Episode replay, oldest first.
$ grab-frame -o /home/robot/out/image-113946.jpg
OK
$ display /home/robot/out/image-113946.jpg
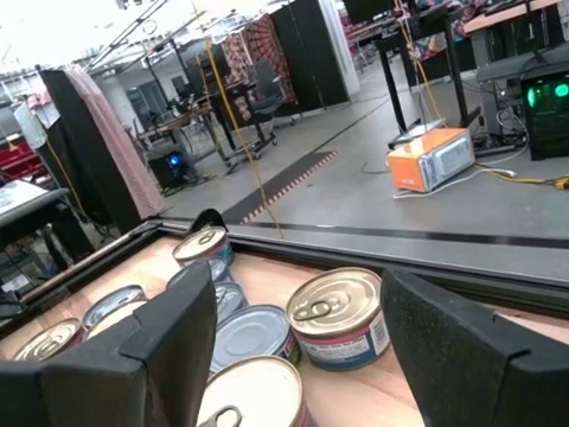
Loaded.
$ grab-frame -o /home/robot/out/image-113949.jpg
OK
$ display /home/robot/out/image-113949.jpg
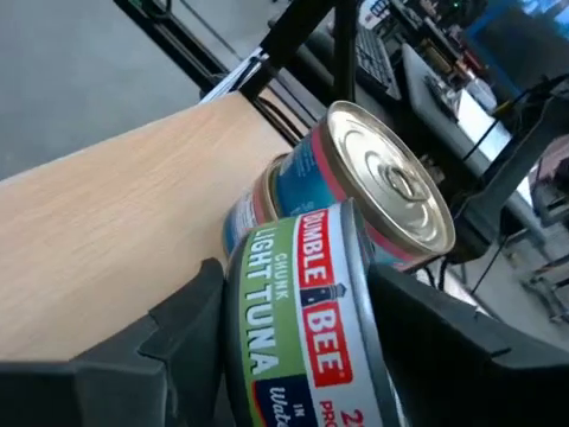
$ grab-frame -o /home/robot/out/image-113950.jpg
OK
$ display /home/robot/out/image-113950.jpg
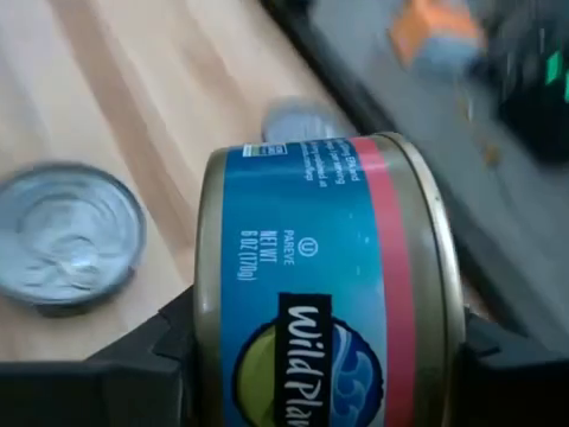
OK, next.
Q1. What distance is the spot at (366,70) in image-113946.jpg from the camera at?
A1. 6.20 metres

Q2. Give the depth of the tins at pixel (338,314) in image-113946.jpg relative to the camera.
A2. 0.31 metres

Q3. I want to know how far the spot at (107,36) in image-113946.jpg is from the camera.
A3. 4.65 metres

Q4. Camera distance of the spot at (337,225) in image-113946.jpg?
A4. 2.55 metres

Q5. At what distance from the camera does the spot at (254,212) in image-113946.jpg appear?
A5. 3.31 metres

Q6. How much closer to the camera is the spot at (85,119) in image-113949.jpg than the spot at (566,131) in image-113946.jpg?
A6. 0.94 metres

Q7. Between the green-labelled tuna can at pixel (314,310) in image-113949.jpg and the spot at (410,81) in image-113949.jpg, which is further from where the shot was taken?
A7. the spot at (410,81) in image-113949.jpg

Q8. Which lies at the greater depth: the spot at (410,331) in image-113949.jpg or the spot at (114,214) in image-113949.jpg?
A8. the spot at (114,214) in image-113949.jpg

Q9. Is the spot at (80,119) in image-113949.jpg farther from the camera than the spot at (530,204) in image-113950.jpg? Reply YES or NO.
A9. NO

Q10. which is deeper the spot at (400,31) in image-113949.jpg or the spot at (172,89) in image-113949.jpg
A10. the spot at (400,31) in image-113949.jpg

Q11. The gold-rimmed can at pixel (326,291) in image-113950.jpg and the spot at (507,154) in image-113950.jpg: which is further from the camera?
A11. the spot at (507,154) in image-113950.jpg

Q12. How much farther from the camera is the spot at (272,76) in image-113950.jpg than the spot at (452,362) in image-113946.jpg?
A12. 0.32 metres

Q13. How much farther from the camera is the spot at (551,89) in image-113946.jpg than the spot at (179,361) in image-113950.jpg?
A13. 2.22 metres

